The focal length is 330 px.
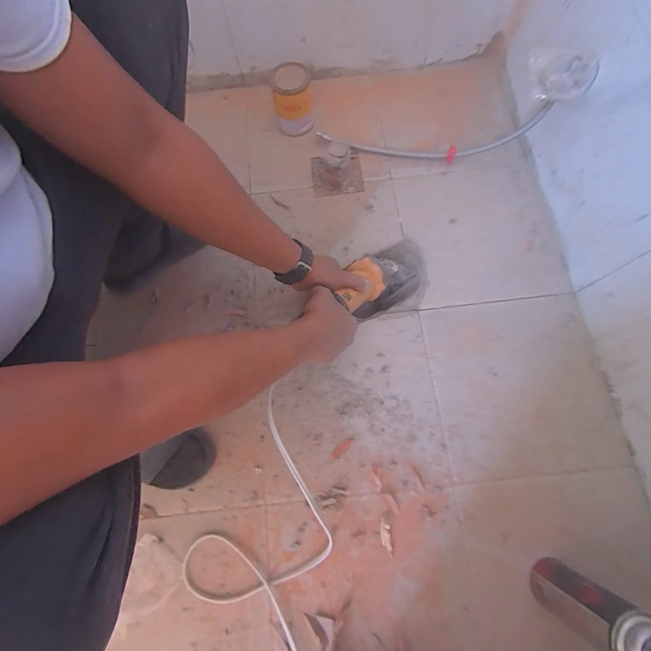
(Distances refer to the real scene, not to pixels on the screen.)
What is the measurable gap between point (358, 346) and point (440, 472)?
0.801 feet

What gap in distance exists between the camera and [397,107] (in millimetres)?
779

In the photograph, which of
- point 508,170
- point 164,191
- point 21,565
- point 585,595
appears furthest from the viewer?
point 508,170

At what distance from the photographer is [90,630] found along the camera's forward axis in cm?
19.3

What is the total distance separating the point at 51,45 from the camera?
0.234 m

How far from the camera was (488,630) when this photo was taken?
478mm

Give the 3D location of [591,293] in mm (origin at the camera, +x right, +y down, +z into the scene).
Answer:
(456, -54, 579)

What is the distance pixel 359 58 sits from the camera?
0.783 m

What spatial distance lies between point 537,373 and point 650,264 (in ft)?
0.718

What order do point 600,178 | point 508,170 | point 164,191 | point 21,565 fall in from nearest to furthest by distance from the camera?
point 21,565 → point 164,191 → point 600,178 → point 508,170

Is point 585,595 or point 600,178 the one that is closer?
point 585,595

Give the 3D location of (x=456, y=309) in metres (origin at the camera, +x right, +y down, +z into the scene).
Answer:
(0.242, -0.029, 0.621)

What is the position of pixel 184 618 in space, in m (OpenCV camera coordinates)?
(-0.205, 0.427, 0.474)

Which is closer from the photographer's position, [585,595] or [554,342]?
[585,595]

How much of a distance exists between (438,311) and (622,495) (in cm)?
40.0

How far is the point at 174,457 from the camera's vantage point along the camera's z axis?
51.6 cm

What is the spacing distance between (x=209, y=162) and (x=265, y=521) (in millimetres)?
512

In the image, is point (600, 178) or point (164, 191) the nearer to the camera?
point (164, 191)

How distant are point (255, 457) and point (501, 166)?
74.7cm

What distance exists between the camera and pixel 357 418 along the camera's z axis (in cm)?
56.3

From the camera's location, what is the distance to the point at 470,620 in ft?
1.579

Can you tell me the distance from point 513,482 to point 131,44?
0.736 metres

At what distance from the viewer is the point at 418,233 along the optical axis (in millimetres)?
673
